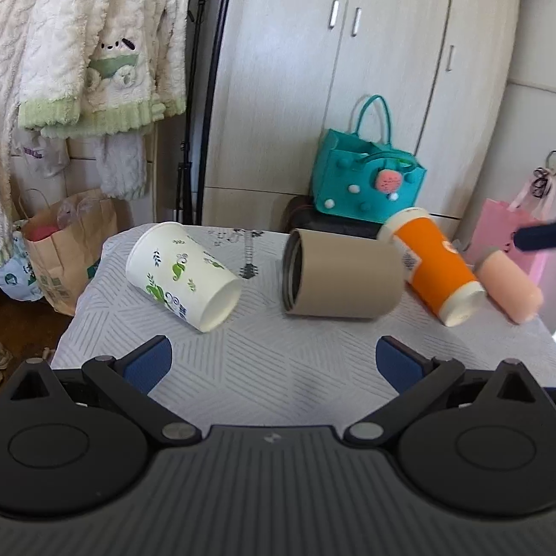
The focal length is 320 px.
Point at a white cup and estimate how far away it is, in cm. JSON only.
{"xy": [167, 263], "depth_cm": 23.8}
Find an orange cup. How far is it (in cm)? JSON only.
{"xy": [438, 275], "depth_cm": 30.9}
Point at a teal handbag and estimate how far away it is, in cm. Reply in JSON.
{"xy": [362, 180], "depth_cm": 79.9}
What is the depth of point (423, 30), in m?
0.716
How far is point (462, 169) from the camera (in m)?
1.030
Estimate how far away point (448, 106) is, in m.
0.877
